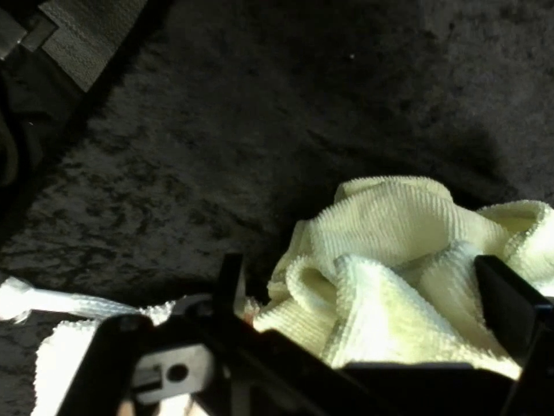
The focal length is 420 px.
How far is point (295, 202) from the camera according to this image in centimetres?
24.6

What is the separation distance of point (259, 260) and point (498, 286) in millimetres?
153

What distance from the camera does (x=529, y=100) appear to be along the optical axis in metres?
0.229

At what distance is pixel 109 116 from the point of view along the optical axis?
8.02 inches

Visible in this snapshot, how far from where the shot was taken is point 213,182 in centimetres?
23.1

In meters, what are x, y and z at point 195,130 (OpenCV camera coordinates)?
(-0.041, -0.039, 0.213)

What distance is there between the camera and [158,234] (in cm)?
24.7

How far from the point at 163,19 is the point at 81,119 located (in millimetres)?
64

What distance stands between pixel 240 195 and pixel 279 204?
2.4 centimetres

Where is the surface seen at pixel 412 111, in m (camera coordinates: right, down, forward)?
(0.072, -0.051, 0.224)

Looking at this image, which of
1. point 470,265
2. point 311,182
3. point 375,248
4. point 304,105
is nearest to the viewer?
point 470,265

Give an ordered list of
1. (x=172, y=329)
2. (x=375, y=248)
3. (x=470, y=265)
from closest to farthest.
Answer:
(x=172, y=329), (x=470, y=265), (x=375, y=248)

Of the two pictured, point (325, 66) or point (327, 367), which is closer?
point (327, 367)

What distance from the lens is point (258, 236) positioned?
256mm

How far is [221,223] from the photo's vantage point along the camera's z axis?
24.7cm

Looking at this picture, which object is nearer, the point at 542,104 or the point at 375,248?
the point at 375,248

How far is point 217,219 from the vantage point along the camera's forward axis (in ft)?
0.805

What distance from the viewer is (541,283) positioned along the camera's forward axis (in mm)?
157

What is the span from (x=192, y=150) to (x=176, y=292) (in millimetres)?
102

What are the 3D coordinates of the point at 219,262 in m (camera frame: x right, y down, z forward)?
(-0.036, 0.034, 0.263)

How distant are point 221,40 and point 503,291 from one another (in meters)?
0.152

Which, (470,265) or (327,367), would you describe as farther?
(470,265)

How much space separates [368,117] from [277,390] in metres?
0.170
